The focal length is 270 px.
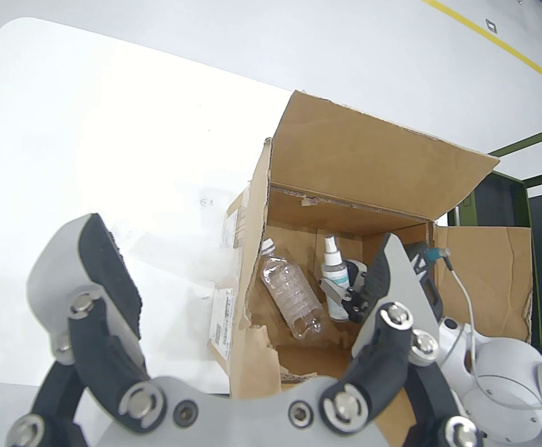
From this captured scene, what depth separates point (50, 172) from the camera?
1.270 ft

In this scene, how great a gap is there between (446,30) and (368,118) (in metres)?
2.418

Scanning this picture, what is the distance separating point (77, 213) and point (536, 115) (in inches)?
127.67

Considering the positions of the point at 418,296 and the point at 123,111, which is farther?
the point at 123,111

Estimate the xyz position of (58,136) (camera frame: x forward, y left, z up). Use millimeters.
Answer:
(399, 346, 143)

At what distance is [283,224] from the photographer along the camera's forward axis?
1.696ft

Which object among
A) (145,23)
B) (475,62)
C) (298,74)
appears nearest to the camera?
(145,23)

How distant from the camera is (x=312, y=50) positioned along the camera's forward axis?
4.729 feet

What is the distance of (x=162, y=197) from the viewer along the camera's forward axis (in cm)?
44.9

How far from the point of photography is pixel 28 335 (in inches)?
13.49

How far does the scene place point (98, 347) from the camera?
68 millimetres

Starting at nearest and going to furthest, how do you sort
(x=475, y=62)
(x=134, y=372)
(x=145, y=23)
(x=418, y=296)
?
(x=134, y=372) < (x=418, y=296) < (x=145, y=23) < (x=475, y=62)

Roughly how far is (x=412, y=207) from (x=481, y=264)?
5.13 inches

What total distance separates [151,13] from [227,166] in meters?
1.141

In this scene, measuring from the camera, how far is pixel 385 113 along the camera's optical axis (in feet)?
5.134

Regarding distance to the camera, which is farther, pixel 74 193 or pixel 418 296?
pixel 74 193

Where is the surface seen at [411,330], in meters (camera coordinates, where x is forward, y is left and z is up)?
(0.084, -0.042, -0.032)

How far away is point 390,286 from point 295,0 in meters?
1.855

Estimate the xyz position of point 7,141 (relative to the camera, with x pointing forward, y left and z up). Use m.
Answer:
(0.369, 0.413, 0.130)

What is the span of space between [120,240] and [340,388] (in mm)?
433

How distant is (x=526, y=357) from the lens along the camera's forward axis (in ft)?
0.984

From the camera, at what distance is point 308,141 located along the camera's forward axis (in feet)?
0.999

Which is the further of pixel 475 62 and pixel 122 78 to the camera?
pixel 475 62
